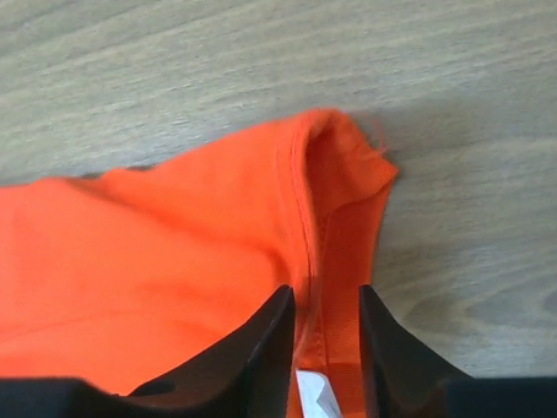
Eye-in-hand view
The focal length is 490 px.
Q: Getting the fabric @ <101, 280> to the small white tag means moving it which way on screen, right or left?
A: right
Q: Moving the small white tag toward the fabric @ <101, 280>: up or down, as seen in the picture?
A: up
